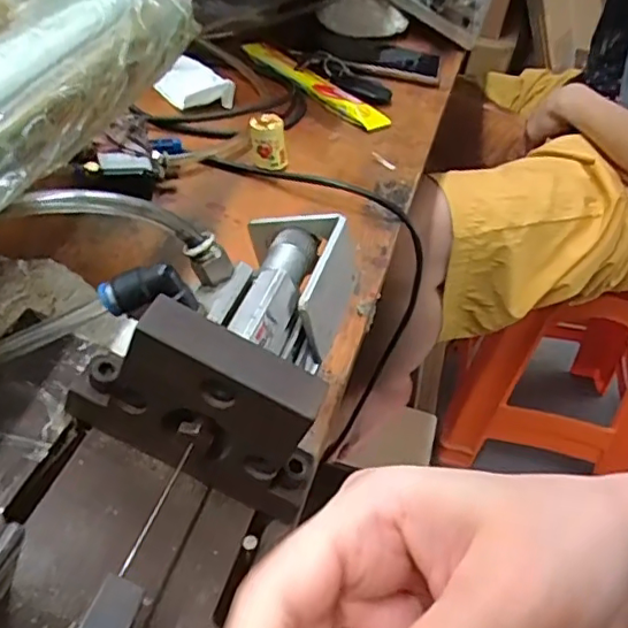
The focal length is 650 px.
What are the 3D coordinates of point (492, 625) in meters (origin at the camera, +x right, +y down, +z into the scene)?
(0.040, 0.069, 0.145)

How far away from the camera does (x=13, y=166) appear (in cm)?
24.0

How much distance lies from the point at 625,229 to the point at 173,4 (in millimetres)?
584

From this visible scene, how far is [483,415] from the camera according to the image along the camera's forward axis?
45.50 inches

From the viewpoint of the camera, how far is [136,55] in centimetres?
31.9

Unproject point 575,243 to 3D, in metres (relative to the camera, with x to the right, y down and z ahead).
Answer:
(0.301, -0.081, 0.751)

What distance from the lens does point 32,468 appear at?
0.249m

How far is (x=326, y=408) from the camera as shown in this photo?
1.133ft

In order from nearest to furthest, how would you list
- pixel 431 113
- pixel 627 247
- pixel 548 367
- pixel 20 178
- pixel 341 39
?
pixel 20 178, pixel 431 113, pixel 627 247, pixel 341 39, pixel 548 367

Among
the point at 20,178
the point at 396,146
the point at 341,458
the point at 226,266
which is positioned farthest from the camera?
the point at 341,458

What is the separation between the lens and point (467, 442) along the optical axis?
3.919 ft

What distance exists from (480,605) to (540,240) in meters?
0.653

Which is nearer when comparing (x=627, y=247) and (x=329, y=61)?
(x=329, y=61)

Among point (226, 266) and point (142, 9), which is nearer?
point (226, 266)

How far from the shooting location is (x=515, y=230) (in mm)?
728

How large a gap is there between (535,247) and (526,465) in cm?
59.1

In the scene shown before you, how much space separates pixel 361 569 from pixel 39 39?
0.815 feet

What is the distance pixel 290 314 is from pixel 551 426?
967 mm

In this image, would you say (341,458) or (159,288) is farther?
(341,458)

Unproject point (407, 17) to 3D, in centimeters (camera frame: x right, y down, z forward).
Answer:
(11.6, -36.5, 80.5)

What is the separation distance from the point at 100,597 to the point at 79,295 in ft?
0.568

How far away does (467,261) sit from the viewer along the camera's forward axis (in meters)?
0.731

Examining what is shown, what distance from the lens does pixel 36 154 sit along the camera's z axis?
0.254 meters
